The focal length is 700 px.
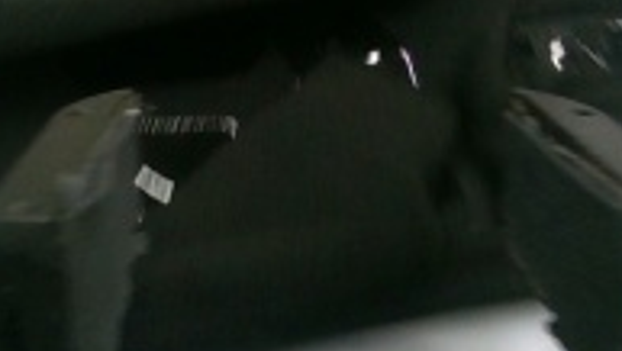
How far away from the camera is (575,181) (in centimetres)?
8.2

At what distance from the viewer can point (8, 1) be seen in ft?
0.485

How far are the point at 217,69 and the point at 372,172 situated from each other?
1.81 inches

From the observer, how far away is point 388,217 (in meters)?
0.141

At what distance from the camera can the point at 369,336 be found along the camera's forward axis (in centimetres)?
13.5

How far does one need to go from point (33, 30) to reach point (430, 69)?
0.092m

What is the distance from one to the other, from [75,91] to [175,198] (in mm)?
39

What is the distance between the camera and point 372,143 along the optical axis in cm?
15.6

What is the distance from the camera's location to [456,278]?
0.441 feet

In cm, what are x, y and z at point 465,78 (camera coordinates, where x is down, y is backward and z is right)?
(-2.3, -16.7, 3.6)

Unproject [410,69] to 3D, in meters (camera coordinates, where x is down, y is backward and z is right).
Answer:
(-0.026, -0.169, 0.024)

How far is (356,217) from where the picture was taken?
0.142m

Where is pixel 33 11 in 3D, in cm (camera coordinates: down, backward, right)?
(-3.6, -14.7, -6.1)

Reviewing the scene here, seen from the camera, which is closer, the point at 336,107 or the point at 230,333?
the point at 230,333

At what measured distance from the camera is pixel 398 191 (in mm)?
145

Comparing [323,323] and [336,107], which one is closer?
[323,323]

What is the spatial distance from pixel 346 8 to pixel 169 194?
6.5 cm

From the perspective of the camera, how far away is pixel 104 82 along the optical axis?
0.532 ft

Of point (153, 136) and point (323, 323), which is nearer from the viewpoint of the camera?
point (323, 323)

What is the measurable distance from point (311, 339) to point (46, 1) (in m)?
0.091
